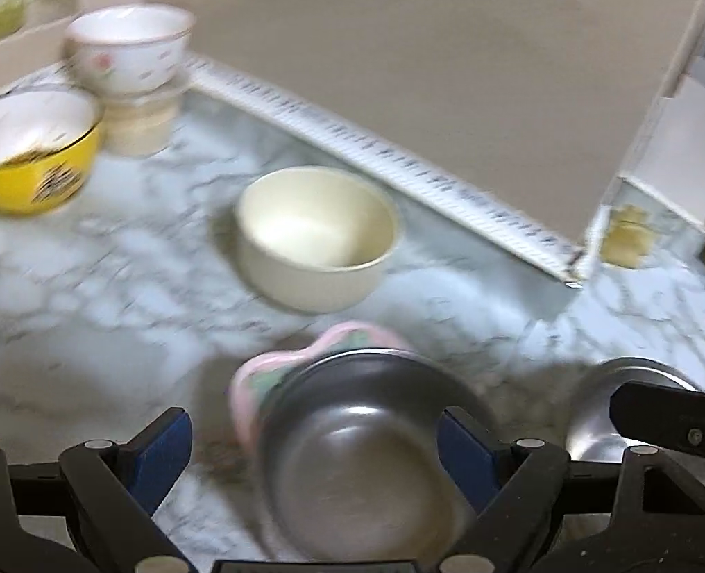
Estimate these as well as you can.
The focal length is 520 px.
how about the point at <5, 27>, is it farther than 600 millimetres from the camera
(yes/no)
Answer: No.
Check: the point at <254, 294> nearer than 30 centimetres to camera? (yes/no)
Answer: No.
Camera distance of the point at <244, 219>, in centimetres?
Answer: It's roughly 34.0 centimetres from the lens.
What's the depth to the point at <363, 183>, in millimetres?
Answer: Depth: 389 millimetres.
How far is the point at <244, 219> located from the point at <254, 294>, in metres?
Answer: Somewhere around 0.058 metres.
